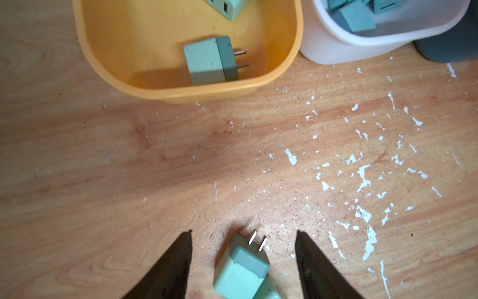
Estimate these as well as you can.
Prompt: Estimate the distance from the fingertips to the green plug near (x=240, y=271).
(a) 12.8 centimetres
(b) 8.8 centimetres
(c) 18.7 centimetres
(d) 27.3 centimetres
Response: (b) 8.8 centimetres

